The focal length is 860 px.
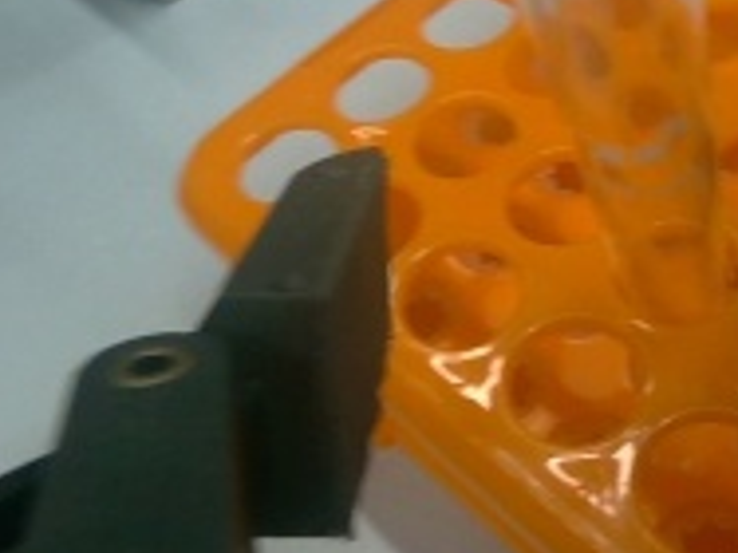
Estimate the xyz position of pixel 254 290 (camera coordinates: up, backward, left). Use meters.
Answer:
(-0.001, -0.076, 0.009)

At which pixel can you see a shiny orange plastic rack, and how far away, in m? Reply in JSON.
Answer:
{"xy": [574, 389], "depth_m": 0.113}

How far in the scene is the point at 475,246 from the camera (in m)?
0.130

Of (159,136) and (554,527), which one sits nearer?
(554,527)

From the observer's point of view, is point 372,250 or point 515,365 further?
point 515,365

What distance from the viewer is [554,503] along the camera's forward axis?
0.103 metres

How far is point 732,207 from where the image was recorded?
0.120 meters

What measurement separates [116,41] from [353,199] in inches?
8.29

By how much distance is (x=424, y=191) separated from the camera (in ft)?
0.453

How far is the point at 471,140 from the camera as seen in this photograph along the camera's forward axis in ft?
0.482

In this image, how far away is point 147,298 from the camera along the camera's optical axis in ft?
0.692

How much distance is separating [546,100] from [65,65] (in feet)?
0.602

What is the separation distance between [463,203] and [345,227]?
0.171 ft

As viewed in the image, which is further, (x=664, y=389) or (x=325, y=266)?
(x=664, y=389)

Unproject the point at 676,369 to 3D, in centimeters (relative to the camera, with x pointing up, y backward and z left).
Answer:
(-1.2, -10.8, -4.0)

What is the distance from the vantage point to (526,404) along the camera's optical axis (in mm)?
113

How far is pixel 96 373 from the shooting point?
7.5 centimetres
